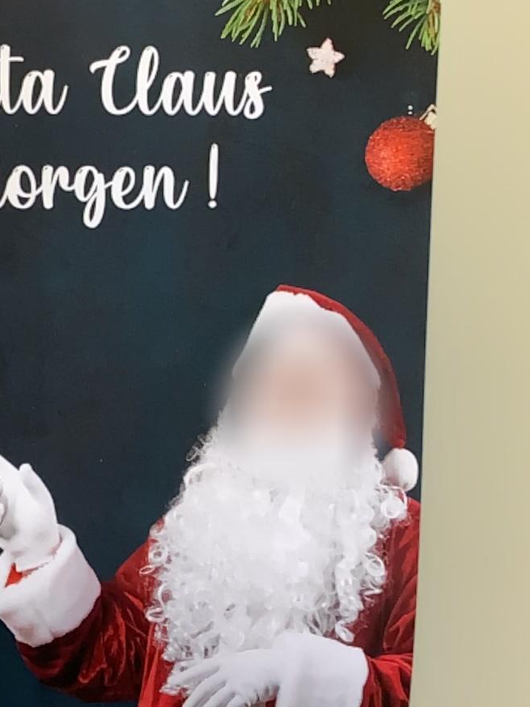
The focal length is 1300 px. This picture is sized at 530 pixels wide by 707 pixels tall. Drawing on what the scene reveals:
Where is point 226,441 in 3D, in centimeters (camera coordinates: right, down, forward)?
(-1, 3, 45)

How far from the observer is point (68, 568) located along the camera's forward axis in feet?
1.49

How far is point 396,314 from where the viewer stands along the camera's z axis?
17.9 inches

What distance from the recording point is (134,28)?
42cm

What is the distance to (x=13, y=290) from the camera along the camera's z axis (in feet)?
1.40

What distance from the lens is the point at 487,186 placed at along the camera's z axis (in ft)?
1.47

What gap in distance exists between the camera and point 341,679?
479 mm

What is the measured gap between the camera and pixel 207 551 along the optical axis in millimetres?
458

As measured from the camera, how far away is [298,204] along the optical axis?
0.44m

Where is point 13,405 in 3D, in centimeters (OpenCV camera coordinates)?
(-8, 2, 43)

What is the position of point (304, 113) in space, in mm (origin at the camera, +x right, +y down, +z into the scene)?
(13, -79, 431)

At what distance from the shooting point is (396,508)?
1.52ft
